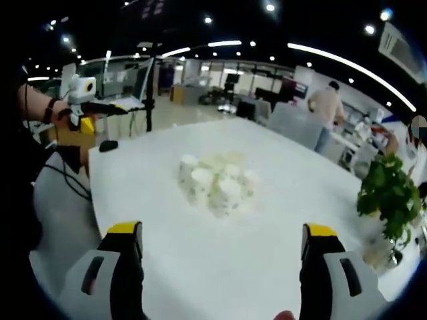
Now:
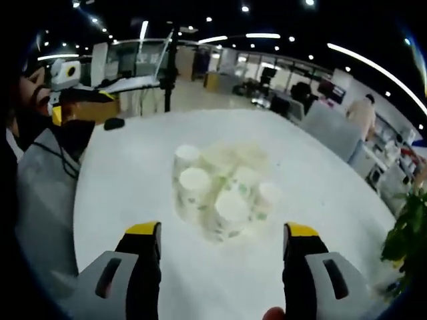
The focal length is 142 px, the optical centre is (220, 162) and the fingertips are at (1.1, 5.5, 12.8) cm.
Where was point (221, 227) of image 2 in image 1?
[227, 202]
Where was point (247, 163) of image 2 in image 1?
[231, 161]
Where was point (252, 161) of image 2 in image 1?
[234, 160]
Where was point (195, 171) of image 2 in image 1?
[200, 170]
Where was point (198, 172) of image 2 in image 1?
[202, 170]
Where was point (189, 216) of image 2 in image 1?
[200, 202]
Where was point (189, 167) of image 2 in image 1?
[193, 169]
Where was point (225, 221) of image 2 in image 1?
[229, 195]
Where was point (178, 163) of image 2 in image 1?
[184, 168]
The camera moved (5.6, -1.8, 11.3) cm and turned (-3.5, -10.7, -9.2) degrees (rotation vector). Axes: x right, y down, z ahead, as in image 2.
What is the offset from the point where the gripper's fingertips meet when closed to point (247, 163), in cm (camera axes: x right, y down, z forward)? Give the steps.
Same point in image 1: (231, 161)
Lens distortion: small
Corrected for the turn = (231, 161) rotated by (3.5, 10.7, 9.2) degrees = (259, 156)
Disparity in x = 259 - 247 = 12 px
Pixels from centre = 259 - 220 = 39 px
Depth = (focal length * move right - pixels from centre * move ahead) / disparity = (142 * 5.6 - 39 * 11.3) / 12 = (795.2 - 440.7) / 12 = 354.5 / 12 = 29.5 cm
Right of the camera ~ 5.5 cm
Down from the camera ~ 0.1 cm
From the fingertips = (right, down, depth) - fingertips = (5.5, 0.1, 29.5) - (1.1, 5.5, 12.8) = (4.4, -5.4, 16.7) cm
If I closed now, would that point be between the fingertips? no
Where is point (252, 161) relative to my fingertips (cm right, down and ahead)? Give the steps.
Same point in image 1: (234, 160)
Lens distortion: too large to triangulate
Depth ~ 29.6 cm
Right of the camera = (x - centre x) * depth / focal length = (252 - 220) * 29.6 / 142 = 6.7 cm
Down from the camera = (y - centre y) * depth / focal length = (161 - 162) * 29.6 / 142 = -0.2 cm
From the fingertips = (right, down, depth) - fingertips = (6.7, -0.2, 29.6) - (1.1, 5.5, 12.8) = (5.6, -5.7, 16.8) cm
If I closed now, would that point be between the fingertips? no
